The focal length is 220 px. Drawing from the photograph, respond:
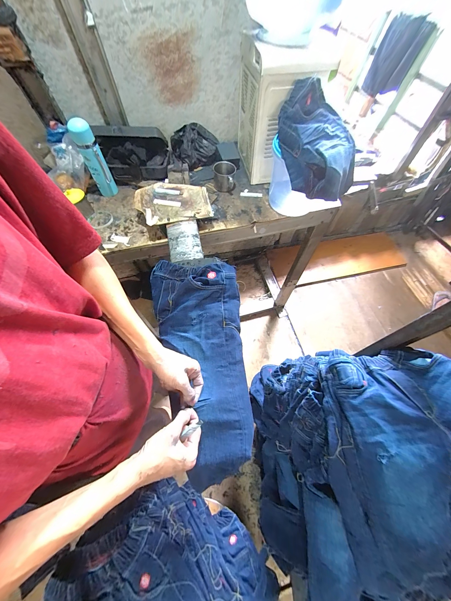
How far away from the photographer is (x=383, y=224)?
1.87 meters

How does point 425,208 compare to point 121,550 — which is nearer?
point 121,550

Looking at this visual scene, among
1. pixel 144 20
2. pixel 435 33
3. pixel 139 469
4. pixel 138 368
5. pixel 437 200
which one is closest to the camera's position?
pixel 139 469

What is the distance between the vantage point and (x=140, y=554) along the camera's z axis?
1.726 feet

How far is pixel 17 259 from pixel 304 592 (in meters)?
1.61

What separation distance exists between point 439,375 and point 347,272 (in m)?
1.26

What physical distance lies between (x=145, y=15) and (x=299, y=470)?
1.46 metres

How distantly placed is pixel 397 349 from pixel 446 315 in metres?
0.20

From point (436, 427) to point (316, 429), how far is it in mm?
252

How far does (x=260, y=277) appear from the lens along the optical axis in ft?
5.26

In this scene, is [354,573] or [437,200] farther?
[437,200]

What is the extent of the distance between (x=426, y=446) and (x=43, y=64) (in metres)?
1.52

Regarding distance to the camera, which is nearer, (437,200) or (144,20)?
(144,20)

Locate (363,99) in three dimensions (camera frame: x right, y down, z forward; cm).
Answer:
(92.6, -135.0, 149.0)

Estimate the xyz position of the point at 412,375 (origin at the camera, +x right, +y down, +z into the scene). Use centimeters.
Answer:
(47.6, 19.1, 56.5)

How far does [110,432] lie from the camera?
1.146 feet

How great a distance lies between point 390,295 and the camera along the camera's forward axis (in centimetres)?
167.7

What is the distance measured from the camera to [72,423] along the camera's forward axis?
0.815 ft

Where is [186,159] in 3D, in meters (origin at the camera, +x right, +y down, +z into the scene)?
(-0.153, -0.548, 0.864)

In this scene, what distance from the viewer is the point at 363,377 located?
53.7 cm

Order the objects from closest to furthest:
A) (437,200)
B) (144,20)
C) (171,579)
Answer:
1. (171,579)
2. (144,20)
3. (437,200)

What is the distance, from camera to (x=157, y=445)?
344 mm

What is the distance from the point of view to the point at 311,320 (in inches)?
60.21
